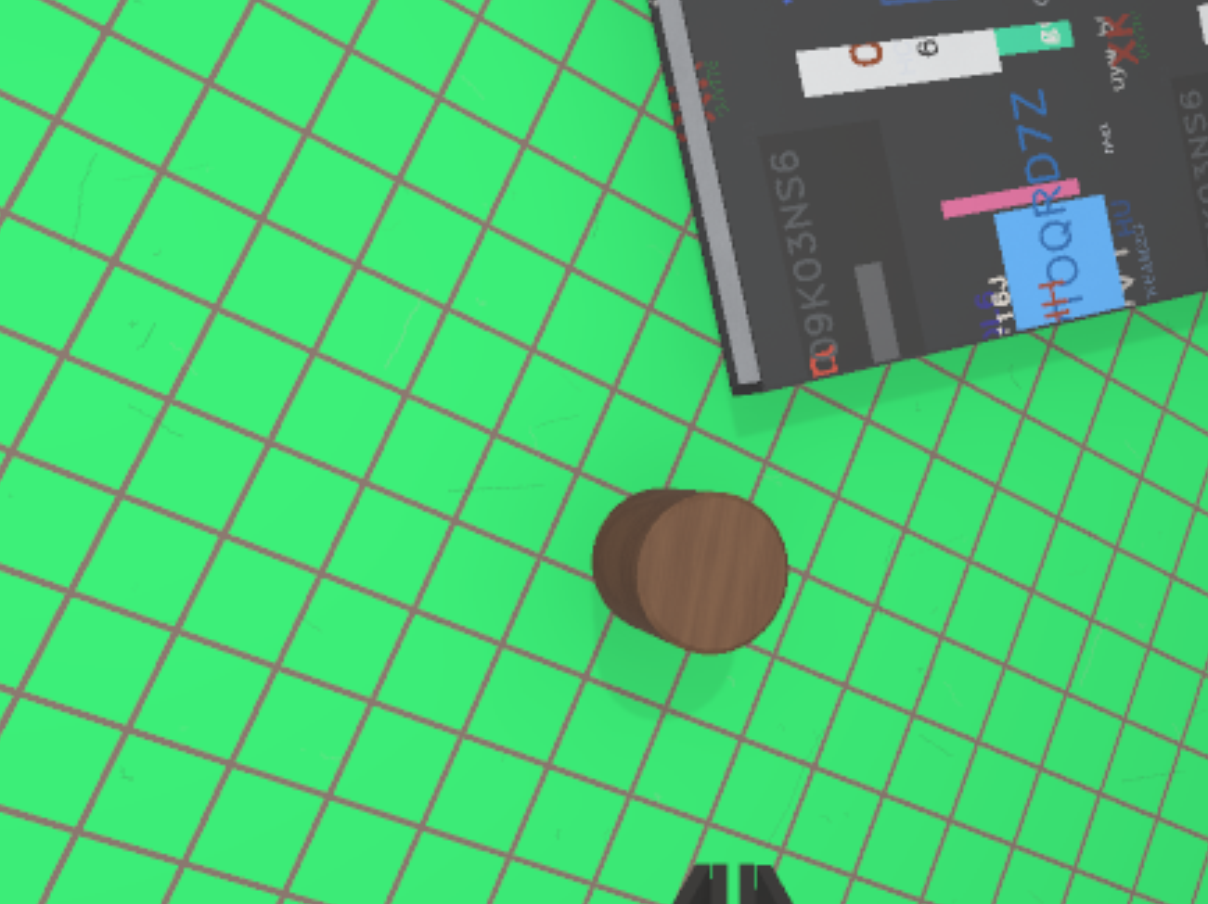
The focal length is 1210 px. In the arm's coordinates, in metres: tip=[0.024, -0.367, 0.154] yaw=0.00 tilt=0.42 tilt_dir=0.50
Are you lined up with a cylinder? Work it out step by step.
Cylinder: at (691, 568)
Going straight down, the gripper lands at: (479, 662)
Error right in the image ≈ 0.035 m
Error up in the image ≈ 0.022 m
Image right, in the arm's axes = (cos(yaw), sin(yaw)) = (cos(0.00), sin(0.00)) = (1.000, 0.000)
Image up, in the arm's axes = (-sin(yaw), cos(yaw)) = (0.000, 1.000)
Move = error right * image right + error up * image up = 0.035 * (1.000, 0.000) + 0.022 * (0.000, 1.000) = (0.035, 0.022) m
Target = tip + move = (0.024, -0.367) + (0.035, 0.022) = (0.059, -0.345) m
Length of the move = sqrt(0.035^2 + 0.022^2) = 0.041 m
Lined up (within 0.02 m)? 0.041 >= 0.02, so no
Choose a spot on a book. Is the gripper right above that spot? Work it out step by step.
Book: at (1020, 31)
Going straight down, the gripper lands at: (479, 662)
Error right in the image ≈ 0.123 m
Error up in the image ≈ 0.146 m
Image right, in the arm's axes = (cos(yaw), sin(yaw)) = (cos(0.00), sin(0.00)) = (1.000, 0.000)
Image up, in the arm's axes = (-sin(yaw), cos(yaw)) = (0.000, 1.000)
Move = error right * image right + error up * image up = 0.123 * (1.000, 0.000) + 0.146 * (0.000, 1.000) = (0.123, 0.146) m
Target = tip + move = (0.024, -0.367) + (0.123, 0.146) = (0.147, -0.221) m
Length of the move = sqrt(0.123^2 + 0.146^2) = 0.191 m
Lined up (within 0.02 m)? 0.191 >= 0.02, so no
